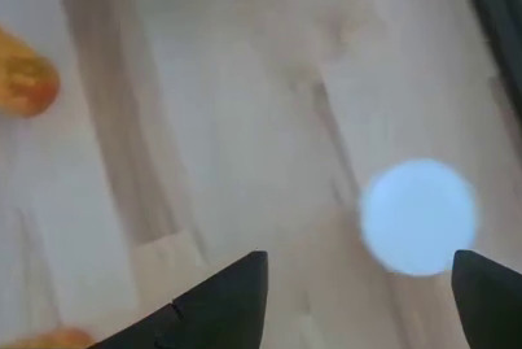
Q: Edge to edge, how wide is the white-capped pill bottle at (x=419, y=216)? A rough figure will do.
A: 45mm
